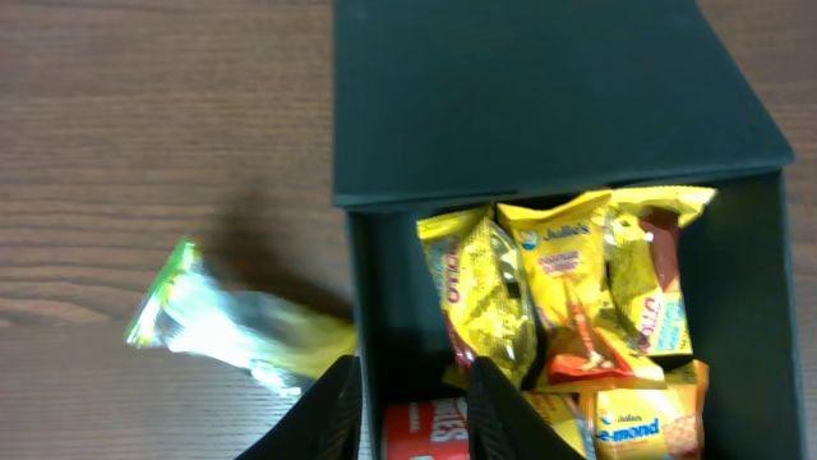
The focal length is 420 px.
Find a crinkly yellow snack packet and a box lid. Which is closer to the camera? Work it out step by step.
Crinkly yellow snack packet: pixel (472, 254), depth ≈ 22.1 cm
Box lid: pixel (517, 96), depth ≈ 19.0 cm
Depths: 19.0 < 22.1
Answer: box lid
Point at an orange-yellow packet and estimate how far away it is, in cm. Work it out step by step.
Pixel: (591, 363)
Opposite edges: (562, 206), (601, 388)
Size in pixels = √((601 - 562)² + (388 - 206)²) = 186 px
Actual size ≈ 10.1 cm
Depth = focal length · actual size / size in pixels = 420 · 10.1 / 186 = 22.8 cm
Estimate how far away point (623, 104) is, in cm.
18.6
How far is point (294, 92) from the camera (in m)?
0.259
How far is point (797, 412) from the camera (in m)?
0.182
